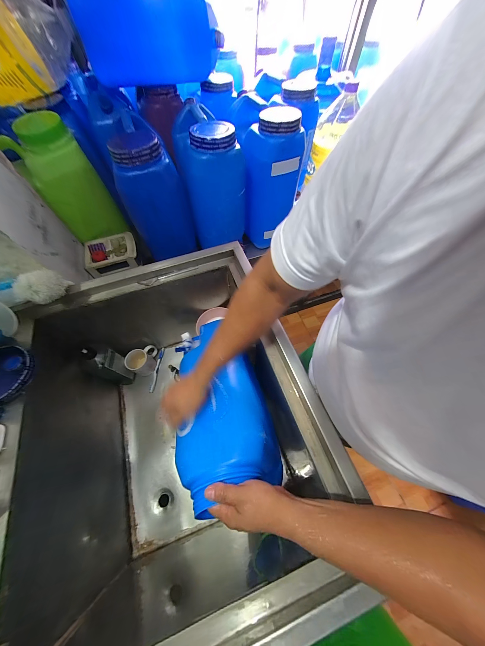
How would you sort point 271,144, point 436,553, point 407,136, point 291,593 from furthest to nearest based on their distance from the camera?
point 271,144, point 291,593, point 436,553, point 407,136

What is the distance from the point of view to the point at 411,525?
0.785ft

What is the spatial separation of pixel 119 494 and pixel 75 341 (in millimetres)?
495

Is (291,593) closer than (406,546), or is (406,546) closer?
(406,546)

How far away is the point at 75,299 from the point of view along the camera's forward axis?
0.53 metres

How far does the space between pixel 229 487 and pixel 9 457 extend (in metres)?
0.43

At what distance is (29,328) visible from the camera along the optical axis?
0.51 metres

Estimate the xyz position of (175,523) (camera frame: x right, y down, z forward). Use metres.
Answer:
(-0.198, 0.594, 0.603)

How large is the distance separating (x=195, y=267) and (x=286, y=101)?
648mm

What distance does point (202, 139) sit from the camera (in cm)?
51.3

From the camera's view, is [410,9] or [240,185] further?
[410,9]

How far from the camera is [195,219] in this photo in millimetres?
684

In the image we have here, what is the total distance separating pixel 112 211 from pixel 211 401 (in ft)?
2.37

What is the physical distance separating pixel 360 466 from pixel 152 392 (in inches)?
27.19

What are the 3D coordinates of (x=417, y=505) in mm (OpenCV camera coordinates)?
(305, 318, 356)

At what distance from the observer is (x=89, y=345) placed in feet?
2.05

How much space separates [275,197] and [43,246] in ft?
2.38

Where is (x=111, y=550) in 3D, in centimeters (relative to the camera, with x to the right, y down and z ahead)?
(-34.9, 60.7, 54.6)

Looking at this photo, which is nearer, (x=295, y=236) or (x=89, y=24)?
(x=295, y=236)

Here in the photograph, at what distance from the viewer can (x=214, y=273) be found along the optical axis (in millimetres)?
602

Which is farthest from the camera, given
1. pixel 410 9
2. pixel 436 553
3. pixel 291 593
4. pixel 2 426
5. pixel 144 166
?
pixel 410 9

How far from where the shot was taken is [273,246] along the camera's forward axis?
0.29m

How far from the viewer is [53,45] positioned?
0.61m
